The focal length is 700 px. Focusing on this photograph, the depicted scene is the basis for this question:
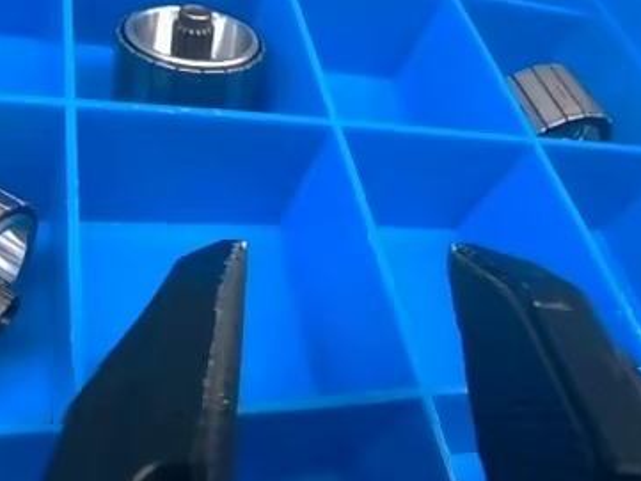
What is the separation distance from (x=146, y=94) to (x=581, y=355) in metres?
0.110

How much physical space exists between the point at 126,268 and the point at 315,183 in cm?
4.3

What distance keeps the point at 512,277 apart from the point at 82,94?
120 millimetres

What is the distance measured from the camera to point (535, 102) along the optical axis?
0.186 meters

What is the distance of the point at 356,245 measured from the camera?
137 mm

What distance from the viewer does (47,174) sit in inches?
5.20

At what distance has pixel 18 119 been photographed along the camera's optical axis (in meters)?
0.122

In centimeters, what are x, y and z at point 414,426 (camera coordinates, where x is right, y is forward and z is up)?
(1.5, 11.5, -2.9)

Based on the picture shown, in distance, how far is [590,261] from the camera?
0.144 meters

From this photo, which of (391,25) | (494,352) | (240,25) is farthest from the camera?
(391,25)

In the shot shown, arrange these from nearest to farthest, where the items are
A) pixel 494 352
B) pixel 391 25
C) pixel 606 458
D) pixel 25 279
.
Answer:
pixel 606 458 < pixel 494 352 < pixel 25 279 < pixel 391 25

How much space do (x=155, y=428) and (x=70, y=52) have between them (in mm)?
92

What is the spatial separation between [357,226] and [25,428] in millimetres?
70

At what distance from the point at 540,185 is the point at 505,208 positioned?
1.2 centimetres

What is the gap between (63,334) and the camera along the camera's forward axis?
0.326 feet

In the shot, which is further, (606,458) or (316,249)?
(316,249)

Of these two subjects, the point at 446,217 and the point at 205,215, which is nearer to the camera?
the point at 205,215

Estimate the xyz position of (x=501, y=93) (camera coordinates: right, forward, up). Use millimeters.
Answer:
(45, 173, 36)

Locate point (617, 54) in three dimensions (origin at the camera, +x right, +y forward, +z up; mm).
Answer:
(86, 202, 54)

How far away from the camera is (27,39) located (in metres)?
0.162

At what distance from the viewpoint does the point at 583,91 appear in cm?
19.0

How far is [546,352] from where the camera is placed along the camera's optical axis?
73 mm

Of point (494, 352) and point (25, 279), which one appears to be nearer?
point (494, 352)
